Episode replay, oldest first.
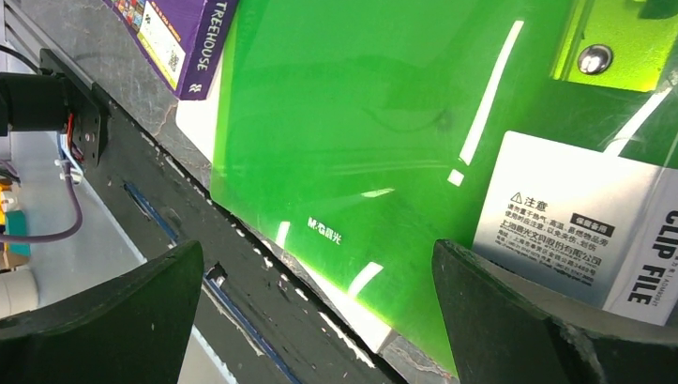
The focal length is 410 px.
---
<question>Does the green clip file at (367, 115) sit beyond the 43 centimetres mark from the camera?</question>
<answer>no</answer>
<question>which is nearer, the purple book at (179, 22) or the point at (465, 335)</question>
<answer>the point at (465, 335)</answer>
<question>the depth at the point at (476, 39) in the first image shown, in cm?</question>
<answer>approximately 14.1 centimetres</answer>
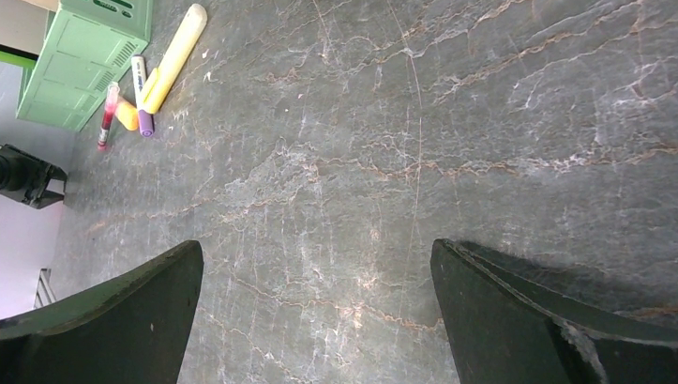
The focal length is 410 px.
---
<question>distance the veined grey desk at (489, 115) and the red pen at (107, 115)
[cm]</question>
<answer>approximately 45.9 centimetres</answer>
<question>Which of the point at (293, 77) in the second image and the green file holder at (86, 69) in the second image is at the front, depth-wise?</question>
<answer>the point at (293, 77) in the second image</answer>
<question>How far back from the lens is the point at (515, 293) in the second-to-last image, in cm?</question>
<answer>approximately 9.3 centimetres</answer>
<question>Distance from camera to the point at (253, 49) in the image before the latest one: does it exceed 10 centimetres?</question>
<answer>yes</answer>
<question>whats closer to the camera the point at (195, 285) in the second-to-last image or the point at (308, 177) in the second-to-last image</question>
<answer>the point at (195, 285) in the second-to-last image</answer>
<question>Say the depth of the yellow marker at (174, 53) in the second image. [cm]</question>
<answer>approximately 35.8 centimetres</answer>
